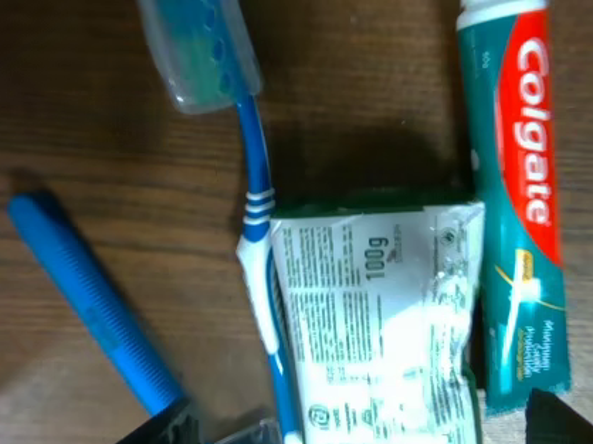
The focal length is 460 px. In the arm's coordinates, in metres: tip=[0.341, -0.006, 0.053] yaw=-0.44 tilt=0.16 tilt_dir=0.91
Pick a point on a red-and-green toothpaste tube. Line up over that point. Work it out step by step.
Red-and-green toothpaste tube: at (502, 34)
Where the gripper would land: (342, 355)
Error right in the picture ≈ 0.039 m
Error up in the picture ≈ 0.081 m
Picture right, in the arm's axes = (cos(yaw), sin(yaw)) = (cos(-0.44), sin(-0.44)) = (0.905, -0.426)
Picture up, in the arm's axes = (-sin(yaw), cos(yaw)) = (0.426, 0.905)
Move = error right × picture right + error up × picture up = 0.039 × (0.905, -0.426) + 0.081 × (0.426, 0.905) = (0.070, 0.057) m
New position = tip + move = (0.341, -0.006) + (0.070, 0.057) = (0.411, 0.051) m
Length of the move = √(0.070² + 0.057²) = 0.090 m
Lined up before moving (within 0.02 m)? 0.090 ≥ 0.02, so no
